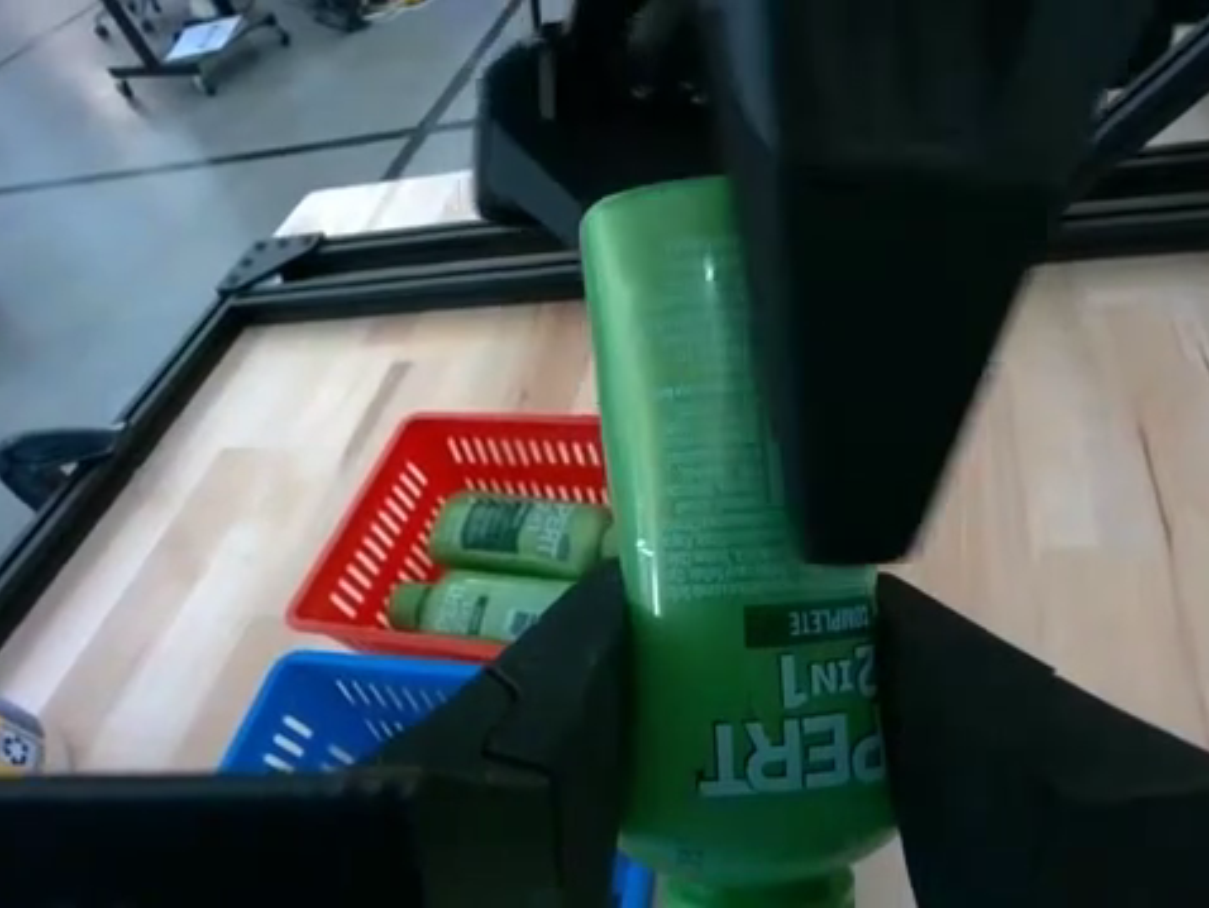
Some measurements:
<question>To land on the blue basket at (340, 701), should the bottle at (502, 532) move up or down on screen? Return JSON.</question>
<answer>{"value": "down"}</answer>
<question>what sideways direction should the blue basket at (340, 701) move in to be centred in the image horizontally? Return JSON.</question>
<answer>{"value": "right"}</answer>
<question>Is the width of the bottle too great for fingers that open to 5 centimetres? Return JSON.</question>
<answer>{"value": false}</answer>
